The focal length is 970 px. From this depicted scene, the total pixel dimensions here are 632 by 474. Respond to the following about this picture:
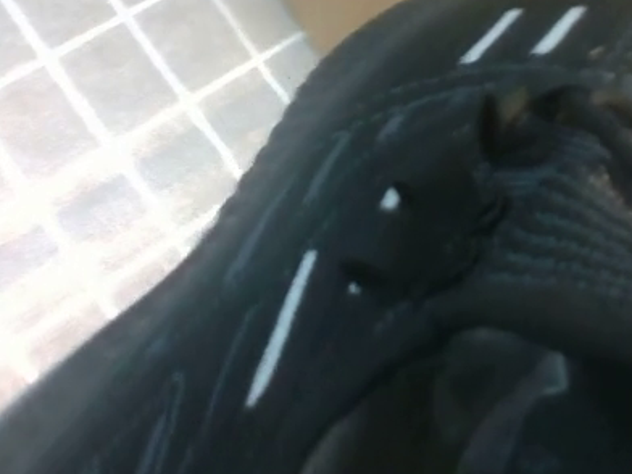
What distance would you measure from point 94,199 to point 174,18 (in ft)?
0.302

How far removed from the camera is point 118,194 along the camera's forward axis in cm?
41.8

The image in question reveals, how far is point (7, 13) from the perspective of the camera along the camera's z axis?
42.2cm

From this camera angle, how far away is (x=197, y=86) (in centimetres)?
43.7

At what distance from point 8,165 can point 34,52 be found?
51 millimetres

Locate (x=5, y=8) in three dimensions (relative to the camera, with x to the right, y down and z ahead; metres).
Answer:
(-0.133, -0.098, 0.422)

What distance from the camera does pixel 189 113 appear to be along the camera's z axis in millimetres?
434

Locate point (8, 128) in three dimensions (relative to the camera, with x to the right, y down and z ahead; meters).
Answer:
(-0.128, -0.046, 0.412)

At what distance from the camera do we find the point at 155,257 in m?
0.417

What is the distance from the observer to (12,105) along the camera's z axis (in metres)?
0.414

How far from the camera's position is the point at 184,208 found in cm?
42.5

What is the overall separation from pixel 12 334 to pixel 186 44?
0.483 feet

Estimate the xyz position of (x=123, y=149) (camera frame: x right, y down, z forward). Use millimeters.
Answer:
(-83, -38, 423)

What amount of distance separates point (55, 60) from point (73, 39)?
13 mm

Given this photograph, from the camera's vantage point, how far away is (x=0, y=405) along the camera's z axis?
15.37 inches

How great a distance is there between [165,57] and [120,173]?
0.058m

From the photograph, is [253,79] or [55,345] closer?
[55,345]

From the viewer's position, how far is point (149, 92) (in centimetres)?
43.1

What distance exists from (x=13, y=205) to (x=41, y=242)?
19mm
